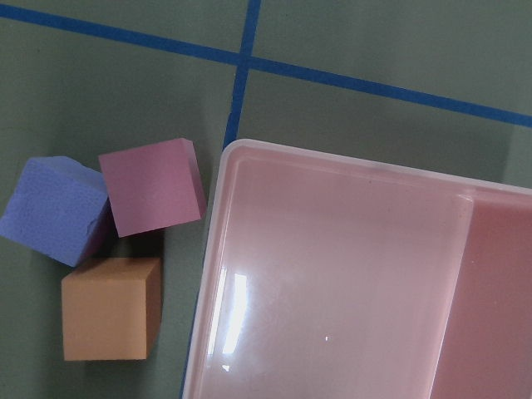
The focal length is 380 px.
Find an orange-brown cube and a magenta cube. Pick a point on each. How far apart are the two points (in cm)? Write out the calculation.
Orange-brown cube: at (111, 295), depth ≈ 27.9 cm
Magenta cube: at (152, 180), depth ≈ 26.8 cm
Gap in the image plane ≈ 8.9 cm
Depth gap = 27.9 − 26.8 = 1.1 cm
Distance = √(gap in the image plane² + depth gap²) = √(8.9² + 1.1²) = 9.0 cm
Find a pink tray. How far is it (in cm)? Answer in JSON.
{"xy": [362, 278], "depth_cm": 35.0}
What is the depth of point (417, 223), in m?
0.35
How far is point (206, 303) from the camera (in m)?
0.26
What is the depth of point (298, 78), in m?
0.33
